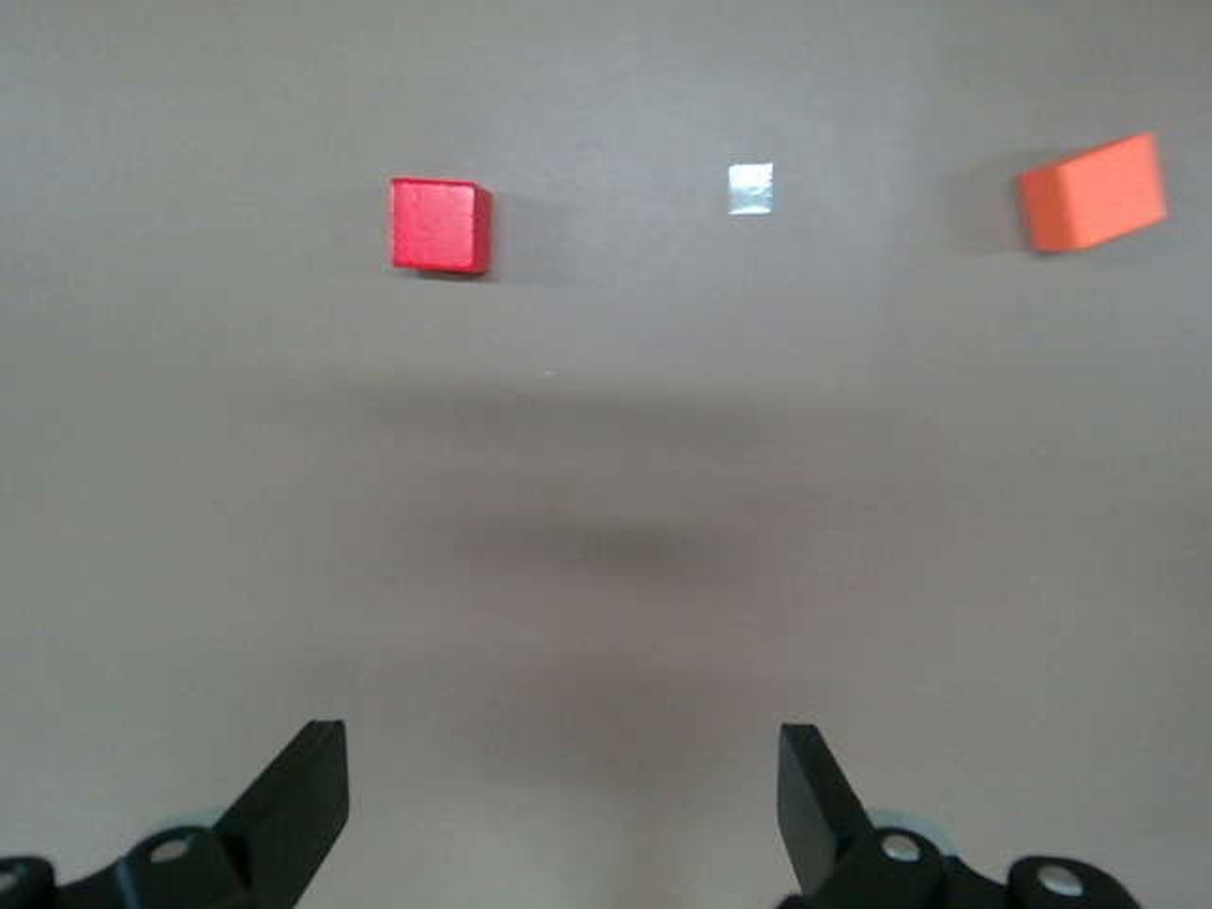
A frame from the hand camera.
(1) How wide should I open the fingers to get around the red block @ [440, 216]? (in inches)
Solution: 2.2 in
(2) I want to know how far the orange cube is from the camera. (in inches)
Solution: 16.2 in
